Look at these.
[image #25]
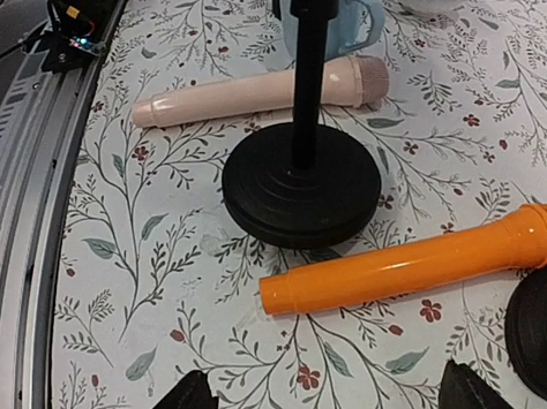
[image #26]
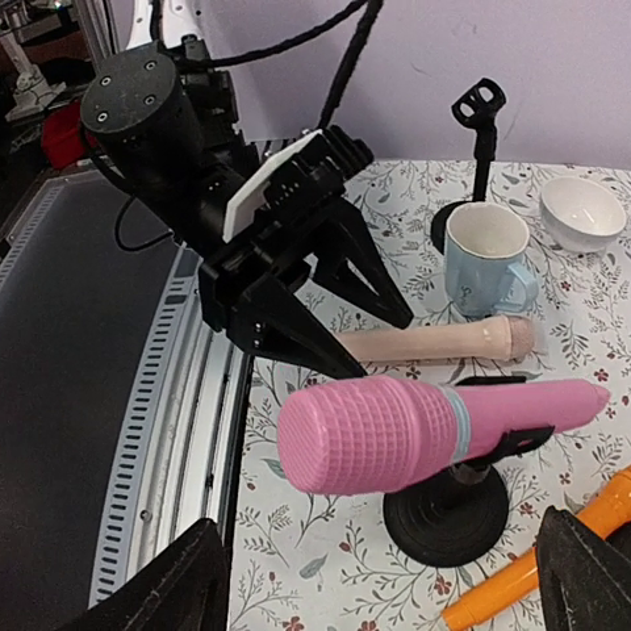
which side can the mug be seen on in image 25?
Right.
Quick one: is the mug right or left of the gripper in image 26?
Right.
